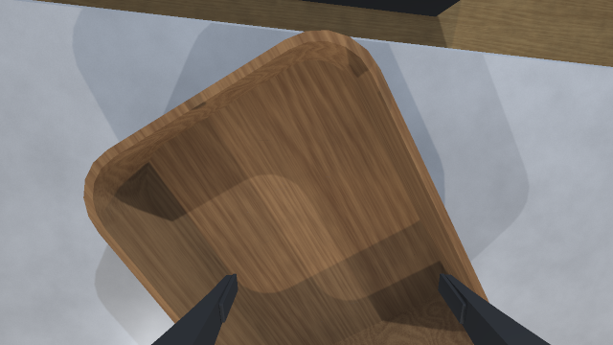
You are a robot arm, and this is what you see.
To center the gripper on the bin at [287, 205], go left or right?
left
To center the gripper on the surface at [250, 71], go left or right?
left
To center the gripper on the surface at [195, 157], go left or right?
left
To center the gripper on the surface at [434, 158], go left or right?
right
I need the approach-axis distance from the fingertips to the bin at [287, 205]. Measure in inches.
approx. 4.1 inches
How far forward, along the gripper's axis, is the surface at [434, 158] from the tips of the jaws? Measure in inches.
approx. 4.6 inches
